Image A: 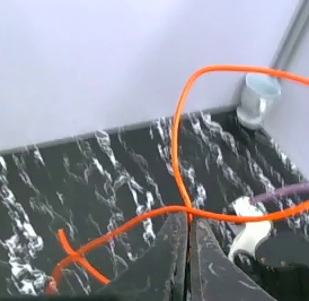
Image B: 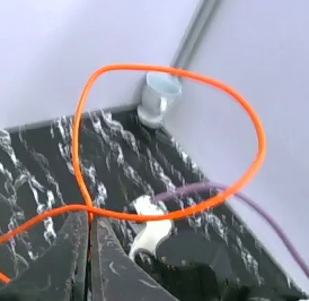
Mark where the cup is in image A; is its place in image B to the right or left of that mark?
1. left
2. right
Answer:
1. left
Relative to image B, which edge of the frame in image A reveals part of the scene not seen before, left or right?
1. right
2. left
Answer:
2. left
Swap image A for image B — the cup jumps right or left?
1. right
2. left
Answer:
2. left
